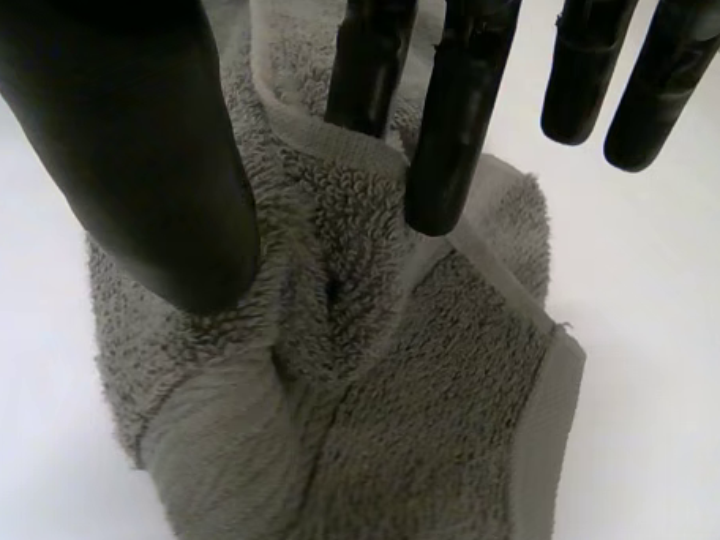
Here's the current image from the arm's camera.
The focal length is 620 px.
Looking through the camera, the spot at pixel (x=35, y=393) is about 239 millimeters away.
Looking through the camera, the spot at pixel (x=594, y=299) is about 338 millimeters away.
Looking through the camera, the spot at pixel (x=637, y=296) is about 347 millimeters away.
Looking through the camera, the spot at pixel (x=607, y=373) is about 305 millimeters away.
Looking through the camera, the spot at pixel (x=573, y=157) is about 427 millimeters away.
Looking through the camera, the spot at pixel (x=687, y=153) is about 485 millimeters away.
